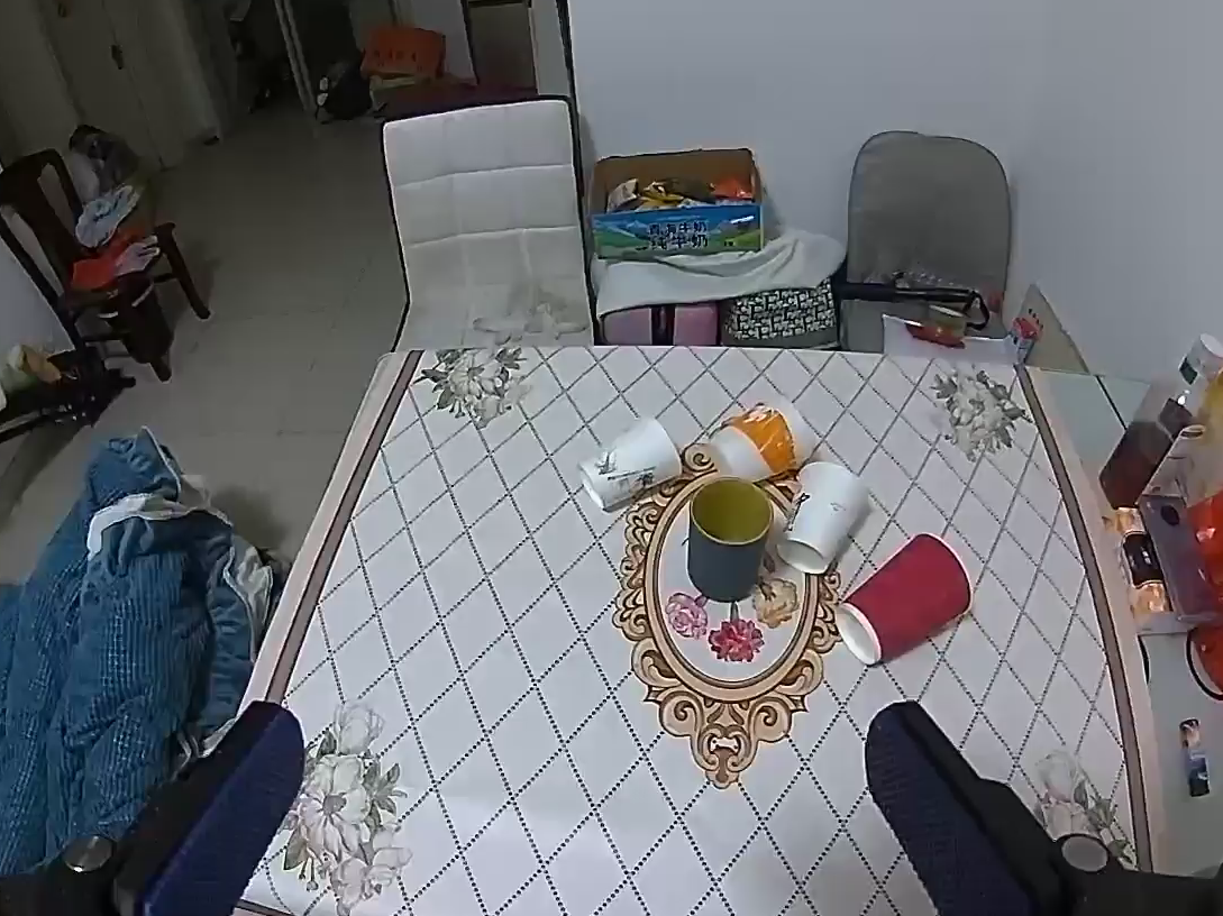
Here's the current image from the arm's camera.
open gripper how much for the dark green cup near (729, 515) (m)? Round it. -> roughly 0.06 metres
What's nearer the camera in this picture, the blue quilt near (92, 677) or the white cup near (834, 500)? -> the white cup
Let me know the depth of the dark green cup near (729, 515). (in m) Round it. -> roughly 0.59 metres
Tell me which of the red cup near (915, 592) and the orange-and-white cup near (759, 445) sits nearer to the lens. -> the red cup
